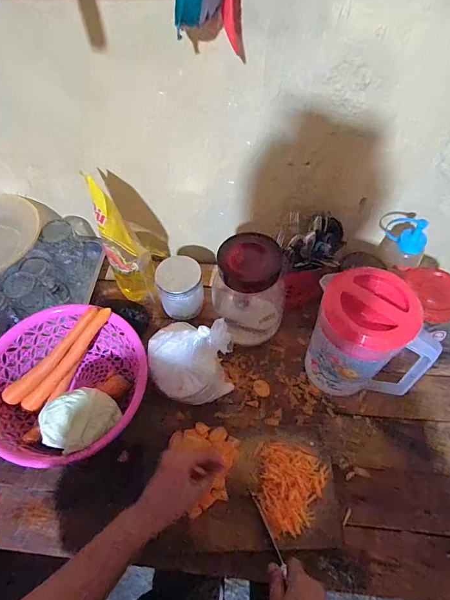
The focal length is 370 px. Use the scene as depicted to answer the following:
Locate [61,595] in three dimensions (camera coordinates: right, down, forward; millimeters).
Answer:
(-180, 325, 382)

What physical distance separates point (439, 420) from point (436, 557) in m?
0.208

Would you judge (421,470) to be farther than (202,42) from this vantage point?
Yes

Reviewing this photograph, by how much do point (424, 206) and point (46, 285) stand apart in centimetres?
71.4

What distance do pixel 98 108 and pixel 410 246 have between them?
0.569 m

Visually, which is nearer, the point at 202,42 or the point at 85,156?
the point at 202,42

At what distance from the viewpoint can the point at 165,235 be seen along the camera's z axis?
83.6cm

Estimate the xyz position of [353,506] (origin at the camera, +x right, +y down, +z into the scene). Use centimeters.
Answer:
(19.9, 32.1, 55.6)

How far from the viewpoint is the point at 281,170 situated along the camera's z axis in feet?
2.160

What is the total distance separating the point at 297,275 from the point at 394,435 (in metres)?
0.335

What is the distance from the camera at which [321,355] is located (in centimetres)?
57.2

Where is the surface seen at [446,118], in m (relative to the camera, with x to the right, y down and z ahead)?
(0.319, -0.260, 0.554)

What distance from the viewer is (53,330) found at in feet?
2.164

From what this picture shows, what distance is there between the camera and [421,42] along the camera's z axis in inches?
19.17

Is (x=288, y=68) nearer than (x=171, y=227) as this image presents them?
Yes

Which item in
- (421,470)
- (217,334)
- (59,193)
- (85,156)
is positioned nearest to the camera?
(217,334)

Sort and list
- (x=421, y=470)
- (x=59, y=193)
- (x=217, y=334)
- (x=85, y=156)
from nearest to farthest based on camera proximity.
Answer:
1. (x=217, y=334)
2. (x=421, y=470)
3. (x=85, y=156)
4. (x=59, y=193)

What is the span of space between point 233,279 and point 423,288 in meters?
0.318

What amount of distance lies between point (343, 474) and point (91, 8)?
2.503 ft

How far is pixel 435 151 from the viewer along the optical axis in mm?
593

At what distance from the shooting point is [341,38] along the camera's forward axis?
493 mm

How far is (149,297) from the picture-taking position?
746 mm

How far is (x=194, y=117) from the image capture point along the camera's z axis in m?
0.606
